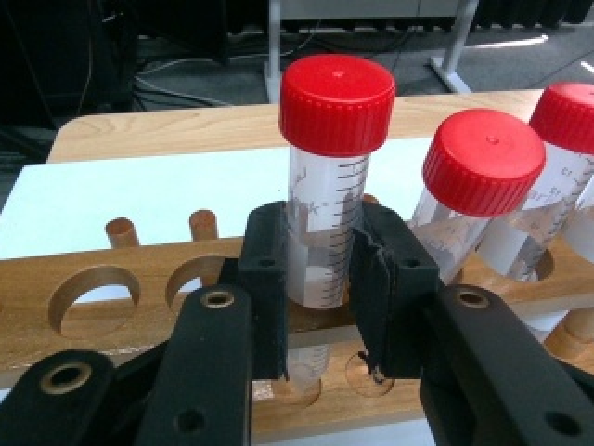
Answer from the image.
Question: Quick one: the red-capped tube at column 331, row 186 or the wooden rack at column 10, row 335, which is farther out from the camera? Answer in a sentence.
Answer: Of the wooden rack at column 10, row 335 and the red-capped tube at column 331, row 186, the one sitting further away is the wooden rack.

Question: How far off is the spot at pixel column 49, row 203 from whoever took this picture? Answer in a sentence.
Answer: As far as I can tell, the spot at pixel column 49, row 203 is 24.4 cm from the camera.

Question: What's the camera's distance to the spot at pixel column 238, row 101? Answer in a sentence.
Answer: The range from the camera to the spot at pixel column 238, row 101 is 154.2 cm.

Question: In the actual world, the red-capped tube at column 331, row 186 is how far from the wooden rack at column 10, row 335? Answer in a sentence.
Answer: The segment joining the red-capped tube at column 331, row 186 and the wooden rack at column 10, row 335 has a length of 8.6 cm.

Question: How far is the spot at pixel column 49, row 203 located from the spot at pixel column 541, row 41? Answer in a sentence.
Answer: distance from the spot at pixel column 49, row 203 to the spot at pixel column 541, row 41 is roughly 244.3 cm

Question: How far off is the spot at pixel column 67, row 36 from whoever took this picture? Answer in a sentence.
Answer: The estimated depth of the spot at pixel column 67, row 36 from the camera is 107.9 cm.

